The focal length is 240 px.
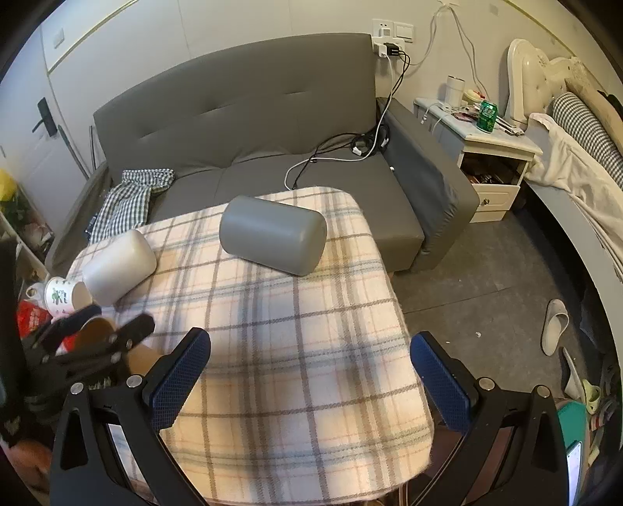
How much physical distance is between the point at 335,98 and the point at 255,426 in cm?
88.1

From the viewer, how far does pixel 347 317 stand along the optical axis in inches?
9.17

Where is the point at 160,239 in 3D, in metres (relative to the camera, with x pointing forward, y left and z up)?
(0.328, 0.242, 0.035)

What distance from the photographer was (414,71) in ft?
2.270

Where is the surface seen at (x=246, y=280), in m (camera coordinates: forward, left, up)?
(0.270, 0.076, -0.022)

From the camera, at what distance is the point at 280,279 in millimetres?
266

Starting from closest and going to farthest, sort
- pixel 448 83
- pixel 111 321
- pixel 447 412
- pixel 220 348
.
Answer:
pixel 447 412 → pixel 220 348 → pixel 111 321 → pixel 448 83

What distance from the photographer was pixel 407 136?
1.953ft

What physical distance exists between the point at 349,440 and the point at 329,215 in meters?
0.267

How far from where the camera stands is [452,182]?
464 millimetres

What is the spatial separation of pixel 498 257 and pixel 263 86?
1.162m

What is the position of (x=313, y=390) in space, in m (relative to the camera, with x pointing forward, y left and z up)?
(0.192, -0.002, -0.116)

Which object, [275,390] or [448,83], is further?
[448,83]

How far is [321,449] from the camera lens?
15.7 centimetres

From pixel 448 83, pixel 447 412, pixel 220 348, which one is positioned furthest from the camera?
pixel 448 83

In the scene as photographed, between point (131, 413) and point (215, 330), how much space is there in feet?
0.647

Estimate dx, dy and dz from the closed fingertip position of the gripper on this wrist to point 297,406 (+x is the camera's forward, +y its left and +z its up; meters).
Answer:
(0.055, 0.014, -0.092)

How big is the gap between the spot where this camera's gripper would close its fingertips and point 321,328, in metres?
0.104

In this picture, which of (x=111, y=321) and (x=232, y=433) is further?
(x=111, y=321)

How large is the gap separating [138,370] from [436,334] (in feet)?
2.616

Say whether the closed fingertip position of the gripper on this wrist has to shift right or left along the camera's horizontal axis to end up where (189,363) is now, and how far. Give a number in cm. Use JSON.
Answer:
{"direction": "left", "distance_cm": 5.1}

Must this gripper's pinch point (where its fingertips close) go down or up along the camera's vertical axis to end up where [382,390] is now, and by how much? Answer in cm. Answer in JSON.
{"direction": "down", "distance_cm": 7.9}

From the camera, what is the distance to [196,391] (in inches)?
7.59

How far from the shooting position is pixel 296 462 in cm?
15.1

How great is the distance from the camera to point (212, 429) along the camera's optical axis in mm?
169

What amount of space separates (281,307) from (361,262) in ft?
0.338
